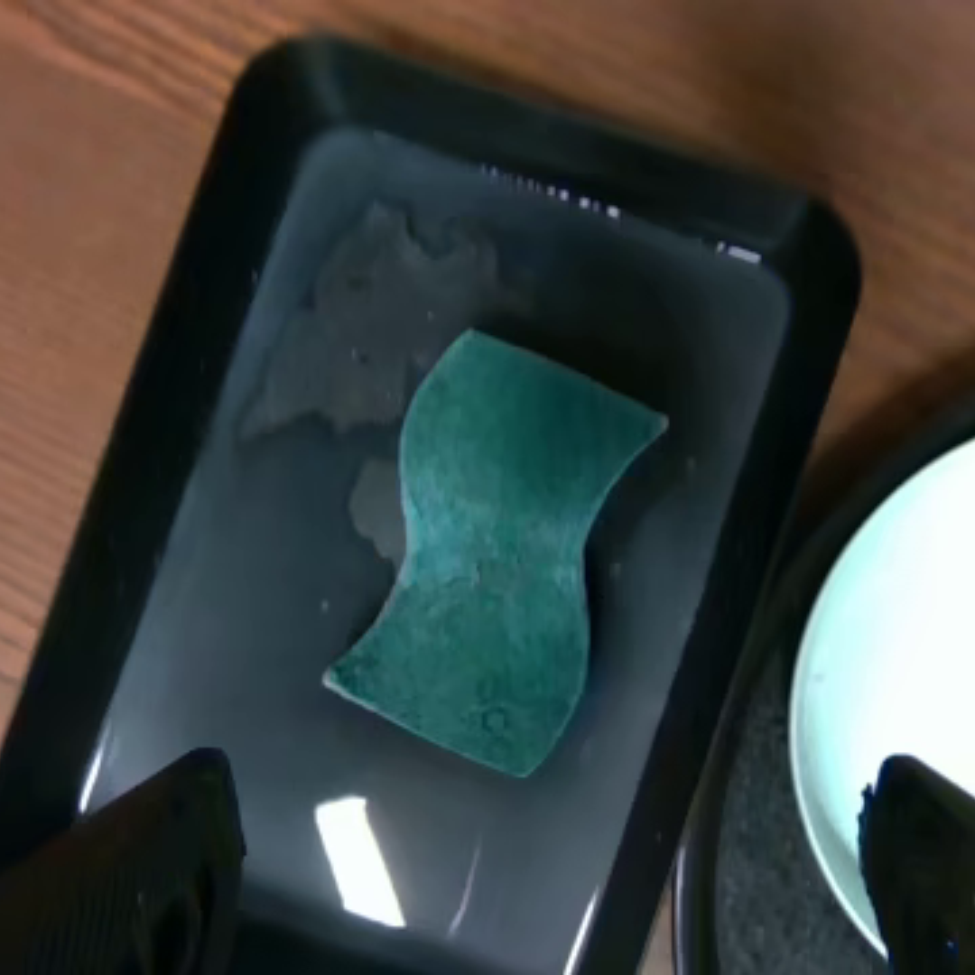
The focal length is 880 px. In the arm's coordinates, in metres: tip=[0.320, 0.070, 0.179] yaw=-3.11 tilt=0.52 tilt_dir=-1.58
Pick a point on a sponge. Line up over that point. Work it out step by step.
Sponge: at (488, 553)
Going straight down, the gripper lands at: (532, 643)
Offset right in the image ≈ -0.013 m
Offset up in the image ≈ 0.025 m
Image right, in the arm's axes = (cos(yaw), sin(yaw)) = (cos(-3.11), sin(-3.11)) = (-1.000, -0.032)
Image up, in the arm's axes = (-sin(yaw), cos(yaw)) = (0.032, -1.000)
Move = offset right × image right + offset up × image up = -0.013 × (-1.000, -0.032) + 0.025 × (0.032, -1.000) = (0.014, -0.025) m
New position = tip + move = (0.320, 0.070) + (0.014, -0.025) = (0.334, 0.045) m
Distance to move = √(0.014² + (-0.025)²) = 0.029 m
Lined up before moving (within 0.02 m)? 0.029 ≥ 0.02, so no
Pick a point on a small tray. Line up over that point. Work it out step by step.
Small tray: at (158, 543)
Going straight down, the gripper lands at: (532, 643)
Offset right in the image ≈ -0.118 m
Offset up in the image ≈ 0.027 m
Image right, in the arm's axes = (cos(yaw), sin(yaw)) = (cos(-3.11), sin(-3.11)) = (-1.000, -0.032)
Image up, in the arm's axes = (-sin(yaw), cos(yaw)) = (0.032, -1.000)
Move = offset right × image right + offset up × image up = -0.118 × (-1.000, -0.032) + 0.027 × (0.032, -1.000) = (0.119, -0.023) m
New position = tip + move = (0.320, 0.070) + (0.119, -0.023) = (0.439, 0.047) m
Distance to move = √(0.119² + (-0.023)²) = 0.121 m
Lined up before moving (within 0.02 m)? 0.121 ≥ 0.02, so no
